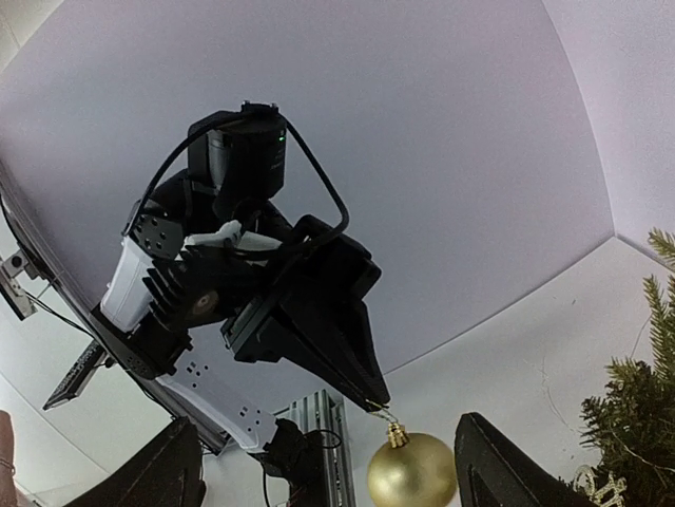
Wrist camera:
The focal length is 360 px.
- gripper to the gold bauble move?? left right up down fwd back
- 43 mm to the right, then 82 mm down, then 33 mm forward.
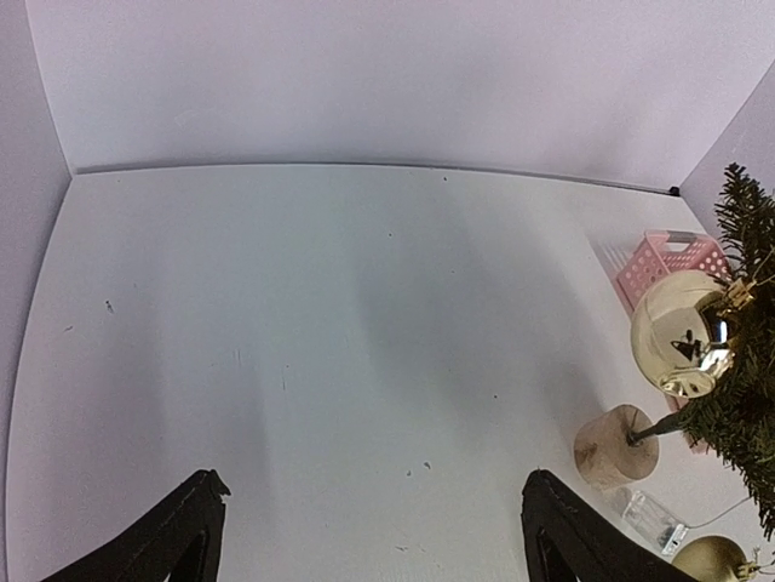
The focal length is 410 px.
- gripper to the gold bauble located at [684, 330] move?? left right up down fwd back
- 132 mm to the right, then 9 mm up, then 58 mm forward.
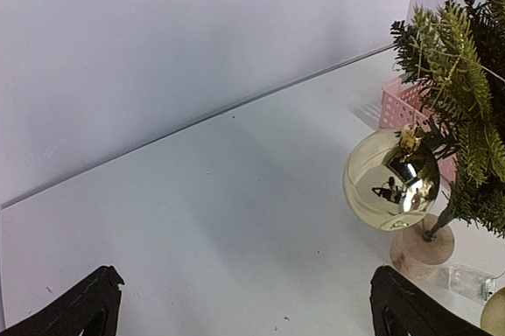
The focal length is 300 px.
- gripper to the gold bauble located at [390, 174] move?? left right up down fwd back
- 74 mm to the right, then 8 mm up, then 58 mm forward.
